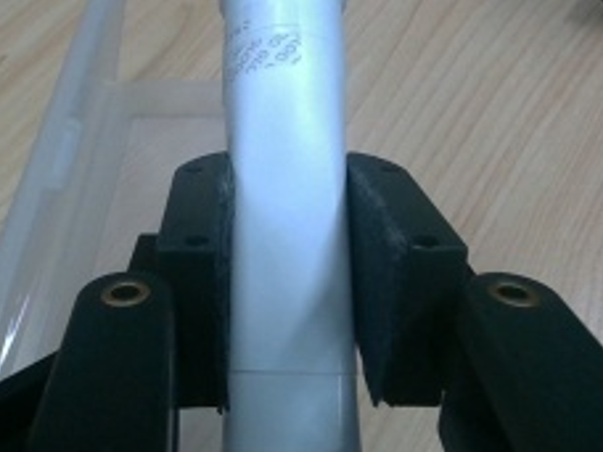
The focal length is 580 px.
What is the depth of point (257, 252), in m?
0.095
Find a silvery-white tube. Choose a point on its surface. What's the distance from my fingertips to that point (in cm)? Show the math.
Where the fingertips would meet: at (281, 223), depth: about 11.4 cm
Silvery-white tube: at (292, 374), depth: about 8.9 cm
Forward = object depth - fingertip depth = 8.9 - 11.4 = -2.5 cm
Right of the fingertips: about 0.0 cm
Down from the fingertips: about 2.2 cm
Distance = sqrt(forward^2 + right^2 + down^2) = sqrt((-2.5)^2 + 0.0^2 + 2.2^2) = 3.3 cm
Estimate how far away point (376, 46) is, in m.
0.254
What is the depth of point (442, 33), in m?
0.253
